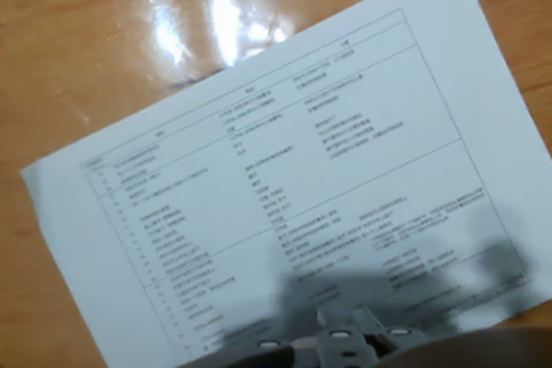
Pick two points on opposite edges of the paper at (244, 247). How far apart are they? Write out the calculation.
True span: about 29.9 cm
Edge pixels: (87, 321), (528, 115)
Span in the image = sqrt((528 - 87)^2 + (321 - 115)^2) = 487 px
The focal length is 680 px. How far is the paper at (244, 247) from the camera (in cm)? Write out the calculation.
Distance = focal length * true span / span in the image = 680 * 29.9 / 487 = 41.7 cm
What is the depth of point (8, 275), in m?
0.43
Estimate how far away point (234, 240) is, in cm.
42.3
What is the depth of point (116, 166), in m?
0.42
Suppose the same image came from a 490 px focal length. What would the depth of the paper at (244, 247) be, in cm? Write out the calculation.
Distance = focal length * true span / span in the image = 490 * 29.9 / 487 = 30.1 cm
